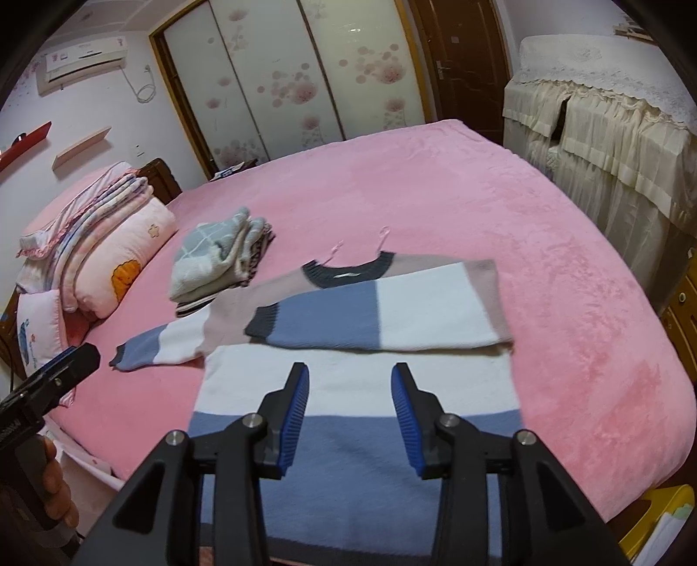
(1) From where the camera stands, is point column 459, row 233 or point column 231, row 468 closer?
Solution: point column 231, row 468
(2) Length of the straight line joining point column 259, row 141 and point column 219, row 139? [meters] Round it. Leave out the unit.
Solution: 0.43
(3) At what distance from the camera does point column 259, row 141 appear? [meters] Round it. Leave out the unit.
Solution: 1.99
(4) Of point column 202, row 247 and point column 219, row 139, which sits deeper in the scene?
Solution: point column 219, row 139
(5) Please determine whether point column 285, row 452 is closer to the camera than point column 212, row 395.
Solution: Yes.
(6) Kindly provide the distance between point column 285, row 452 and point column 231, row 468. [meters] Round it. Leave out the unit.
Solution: 0.02
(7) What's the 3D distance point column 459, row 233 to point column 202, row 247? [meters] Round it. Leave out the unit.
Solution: 0.59
